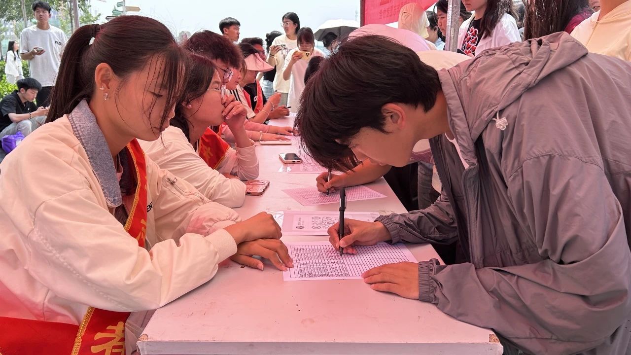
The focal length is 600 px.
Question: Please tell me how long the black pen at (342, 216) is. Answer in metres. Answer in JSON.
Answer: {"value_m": 0.16}

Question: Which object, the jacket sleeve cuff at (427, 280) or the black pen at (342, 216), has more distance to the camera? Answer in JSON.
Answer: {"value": "black pen"}

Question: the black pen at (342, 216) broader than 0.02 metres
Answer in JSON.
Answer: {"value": false}

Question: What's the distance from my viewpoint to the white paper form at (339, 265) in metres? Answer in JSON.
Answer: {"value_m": 1.27}

